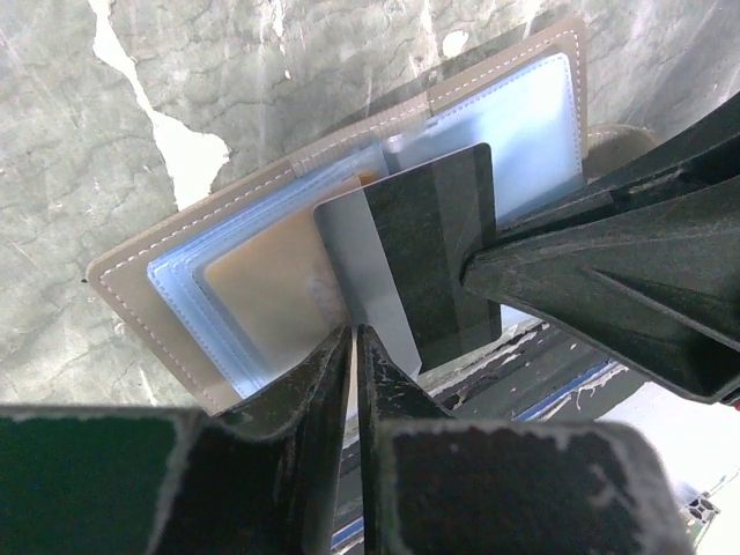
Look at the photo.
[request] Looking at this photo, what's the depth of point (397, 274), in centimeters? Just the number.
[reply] 14.5
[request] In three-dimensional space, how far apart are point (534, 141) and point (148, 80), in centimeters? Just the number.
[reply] 11.4
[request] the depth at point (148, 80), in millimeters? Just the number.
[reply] 100
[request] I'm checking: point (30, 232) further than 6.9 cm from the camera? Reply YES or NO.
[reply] YES
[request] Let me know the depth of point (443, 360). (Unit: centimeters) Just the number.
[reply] 18.0
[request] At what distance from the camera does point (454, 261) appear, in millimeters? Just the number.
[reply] 152
